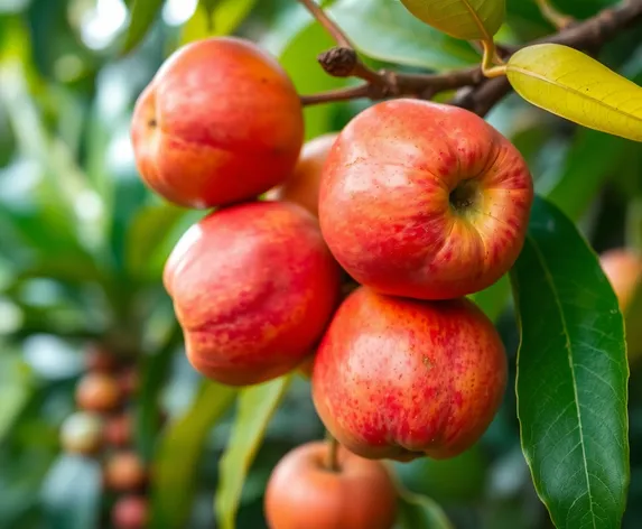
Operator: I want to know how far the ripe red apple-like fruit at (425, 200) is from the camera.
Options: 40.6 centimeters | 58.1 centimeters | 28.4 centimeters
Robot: 40.6 centimeters
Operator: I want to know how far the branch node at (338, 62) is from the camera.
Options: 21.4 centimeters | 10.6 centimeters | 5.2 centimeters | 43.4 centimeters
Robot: 43.4 centimeters
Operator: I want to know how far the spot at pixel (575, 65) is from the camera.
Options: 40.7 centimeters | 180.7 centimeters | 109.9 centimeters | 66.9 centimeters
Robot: 40.7 centimeters
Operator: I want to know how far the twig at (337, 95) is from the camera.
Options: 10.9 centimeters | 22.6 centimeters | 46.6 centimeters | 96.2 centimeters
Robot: 46.6 centimeters
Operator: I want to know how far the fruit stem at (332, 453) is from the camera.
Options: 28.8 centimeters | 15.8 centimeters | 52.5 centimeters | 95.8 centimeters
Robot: 52.5 centimeters
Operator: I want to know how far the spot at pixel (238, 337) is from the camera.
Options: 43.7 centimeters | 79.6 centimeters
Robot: 43.7 centimeters
